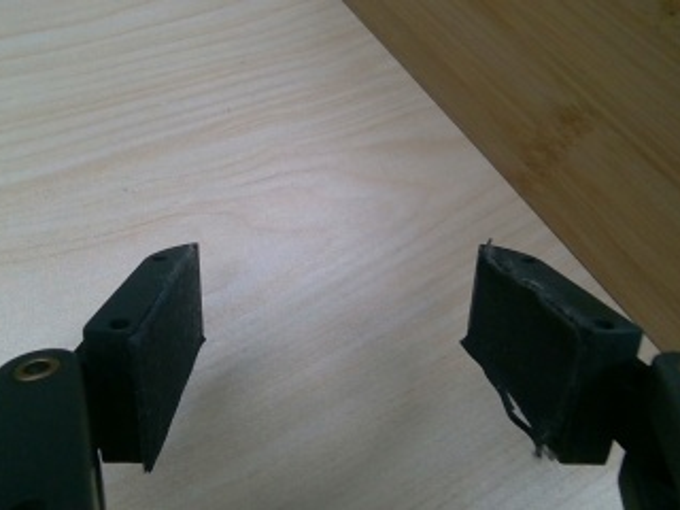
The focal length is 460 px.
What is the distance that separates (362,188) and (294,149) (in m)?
0.03

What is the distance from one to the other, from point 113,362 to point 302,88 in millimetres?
133

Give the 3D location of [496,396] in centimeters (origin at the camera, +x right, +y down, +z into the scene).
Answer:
(3.9, 3.5, 11.9)

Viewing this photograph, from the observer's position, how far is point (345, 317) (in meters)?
0.12

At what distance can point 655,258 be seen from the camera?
123 millimetres

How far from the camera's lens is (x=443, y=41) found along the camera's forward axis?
15.9 cm

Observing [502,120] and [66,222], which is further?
[502,120]

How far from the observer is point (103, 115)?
0.15 m

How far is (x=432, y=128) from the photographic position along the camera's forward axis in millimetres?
167

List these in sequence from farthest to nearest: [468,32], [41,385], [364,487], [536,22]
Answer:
[468,32] → [536,22] → [364,487] → [41,385]

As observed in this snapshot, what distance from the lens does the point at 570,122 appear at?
129mm

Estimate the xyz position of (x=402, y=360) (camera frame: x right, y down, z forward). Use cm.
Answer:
(1.6, 2.7, 12.1)

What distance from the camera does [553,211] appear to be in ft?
0.48

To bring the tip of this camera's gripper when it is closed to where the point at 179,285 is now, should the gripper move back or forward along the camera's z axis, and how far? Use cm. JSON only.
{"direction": "back", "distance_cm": 3.2}

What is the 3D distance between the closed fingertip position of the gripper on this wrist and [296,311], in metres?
0.02

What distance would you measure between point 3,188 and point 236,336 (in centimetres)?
8.7

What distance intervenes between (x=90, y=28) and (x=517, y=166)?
16.9 centimetres

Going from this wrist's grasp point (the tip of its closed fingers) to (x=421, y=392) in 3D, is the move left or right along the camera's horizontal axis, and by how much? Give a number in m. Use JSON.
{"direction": "right", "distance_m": 0.020}

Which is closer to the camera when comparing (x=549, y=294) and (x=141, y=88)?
(x=549, y=294)

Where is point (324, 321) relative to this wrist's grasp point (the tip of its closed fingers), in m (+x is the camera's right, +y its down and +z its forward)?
(-0.005, 0.011, 0.010)

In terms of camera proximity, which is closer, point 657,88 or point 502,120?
point 657,88

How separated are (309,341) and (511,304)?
53mm

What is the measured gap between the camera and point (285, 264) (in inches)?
5.13

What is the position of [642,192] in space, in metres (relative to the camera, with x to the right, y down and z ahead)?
(0.074, -0.015, 0.119)

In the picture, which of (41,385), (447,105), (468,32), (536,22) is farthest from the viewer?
(447,105)

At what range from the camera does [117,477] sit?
9.4 centimetres
